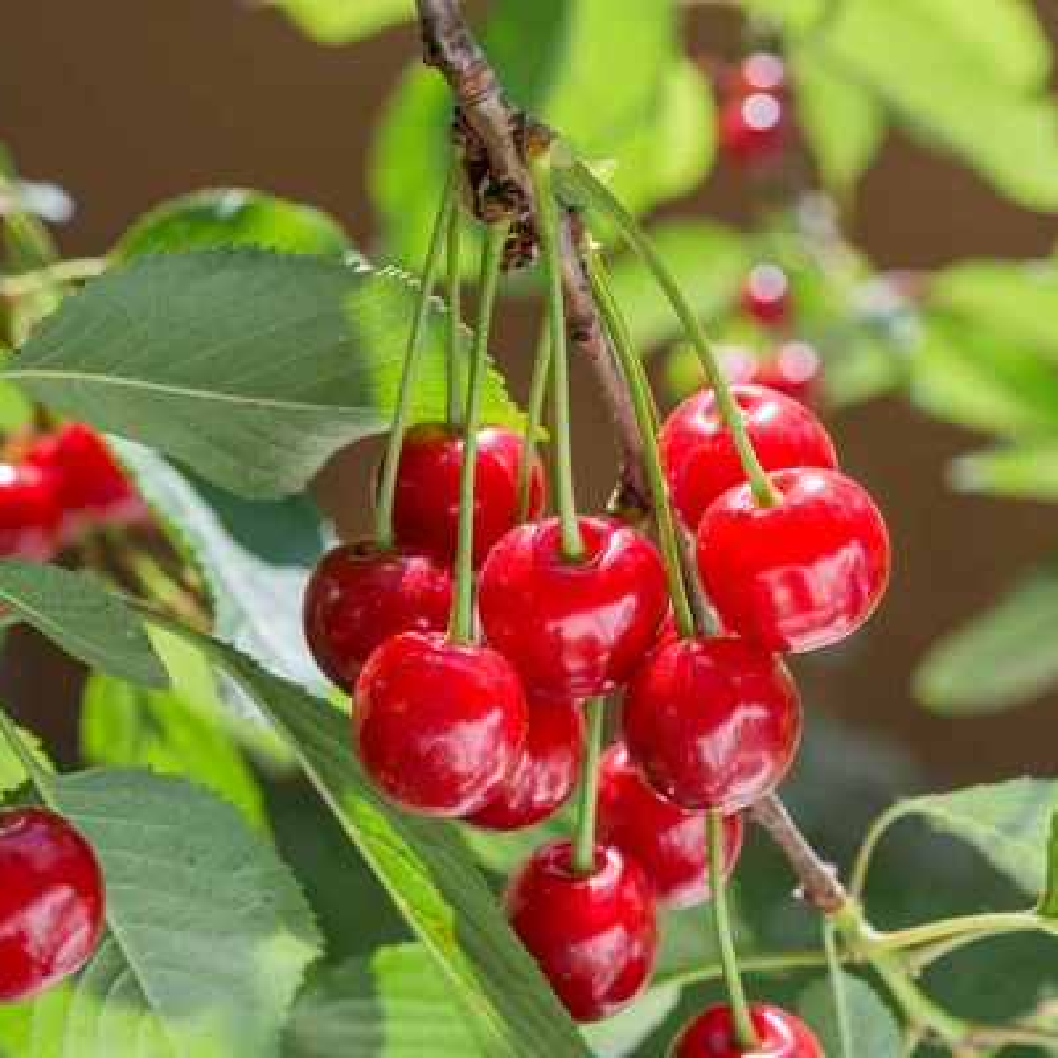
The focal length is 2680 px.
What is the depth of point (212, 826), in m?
0.301
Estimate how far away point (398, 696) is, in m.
0.273
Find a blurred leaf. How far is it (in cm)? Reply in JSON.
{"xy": [1056, 321], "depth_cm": 62.5}
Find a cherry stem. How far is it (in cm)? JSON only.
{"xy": [469, 429], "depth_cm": 28.1}
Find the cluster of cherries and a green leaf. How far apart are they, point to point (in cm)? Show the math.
Cluster of cherries: at (596, 649), depth ≈ 27.9 cm
Green leaf: at (239, 363), depth ≈ 30.1 cm
Offset across the image ≈ 5.0 cm
Depth offset = 30.1 − 27.9 = 2.2 cm
Straight-line distance = √(offset across the image² + depth offset²) = √(5.0² + 2.2²) = 5.5 cm
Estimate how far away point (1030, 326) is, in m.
0.632
